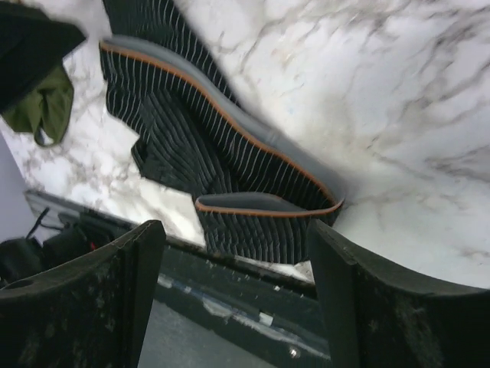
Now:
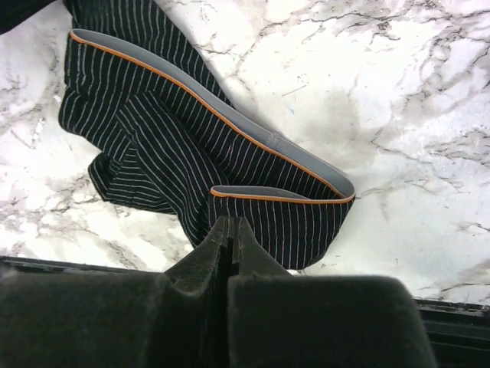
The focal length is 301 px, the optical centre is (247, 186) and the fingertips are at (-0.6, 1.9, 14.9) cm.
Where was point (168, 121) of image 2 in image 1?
[179, 116]
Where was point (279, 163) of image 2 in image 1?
[276, 162]
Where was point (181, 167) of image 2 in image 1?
[189, 158]
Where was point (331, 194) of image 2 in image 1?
[323, 198]
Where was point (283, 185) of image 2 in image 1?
[279, 185]
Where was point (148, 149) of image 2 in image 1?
[161, 141]
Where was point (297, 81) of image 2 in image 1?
[295, 81]
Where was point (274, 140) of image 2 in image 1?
[273, 139]
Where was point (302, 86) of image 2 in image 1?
[300, 86]
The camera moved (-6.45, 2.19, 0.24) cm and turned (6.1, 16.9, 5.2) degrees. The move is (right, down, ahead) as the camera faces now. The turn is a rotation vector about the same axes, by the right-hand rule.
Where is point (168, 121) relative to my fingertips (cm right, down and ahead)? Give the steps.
Match in image 1: (179, 116)
Lens distortion: small
Without the rotation = (179, 116) rotated by (-6.1, -16.9, -5.2) degrees = (73, 154)
Disparity in x = 73 - 168 = -95 px
Pixels from centre = 73 - 247 = -174 px
Depth = (focal length × move right - pixels from centre × move ahead) / disparity = (301 × (-6.45) - (-174) × 0.24) / (-95) = (-1941.45 - (-41.76)) / (-95) = -1899.69 / (-95) = 20.0 cm
Right of the camera = (x - centre x) × depth / focal length = (168 - 247) × 20.0 / 301 = -5.2 cm
Down from the camera = (y - centre y) × depth / focal length = (121 - 186) × 20.0 / 301 = -4.3 cm
Offset = (right, down, depth) - fingertips = (-5.2, -4.3, 20.0) - (-0.6, 1.9, 14.9) = (-4.6, -6.2, 5.1) cm
Would closing now pinch that exact spot? no
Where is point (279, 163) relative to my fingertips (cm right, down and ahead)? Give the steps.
Match in image 1: (276, 162)
Lens distortion: small
Without the rotation = (276, 162) rotated by (-6.1, -16.9, -5.2) degrees = (186, 196)
Disparity in x = 186 - 279 = -93 px
Pixels from centre = 186 - 247 = -61 px
Depth = (focal length × move right - pixels from centre × move ahead) / disparity = (301 × (-6.45) - (-61) × 0.24) / (-93) = (-1941.45 - (-14.64)) / (-93) = -1926.81 / (-93) = 20.7 cm
Right of the camera = (x - centre x) × depth / focal length = (279 - 247) × 20.7 / 301 = 2.2 cm
Down from the camera = (y - centre y) × depth / focal length = (163 - 186) × 20.7 / 301 = -1.6 cm
Offset = (right, down, depth) - fingertips = (2.2, -1.6, 20.7) - (-0.6, 1.9, 14.9) = (2.8, -3.5, 5.8) cm
Would closing now pinch that exact spot? no
